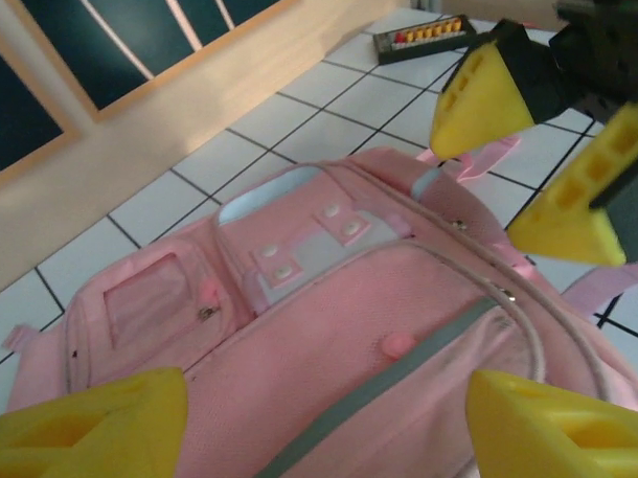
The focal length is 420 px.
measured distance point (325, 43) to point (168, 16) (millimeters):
263
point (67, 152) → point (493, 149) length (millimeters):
471
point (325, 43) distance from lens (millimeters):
653
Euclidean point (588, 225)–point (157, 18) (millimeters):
488
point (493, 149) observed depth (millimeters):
450
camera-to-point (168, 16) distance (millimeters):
472
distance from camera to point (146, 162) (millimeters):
530
